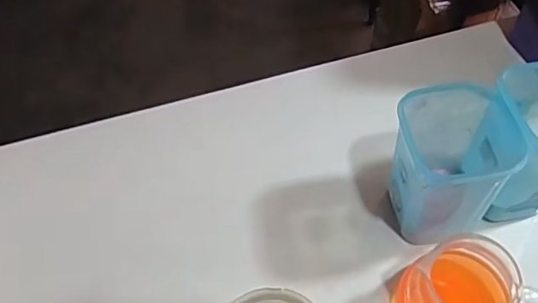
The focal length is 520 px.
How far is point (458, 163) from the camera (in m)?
0.46
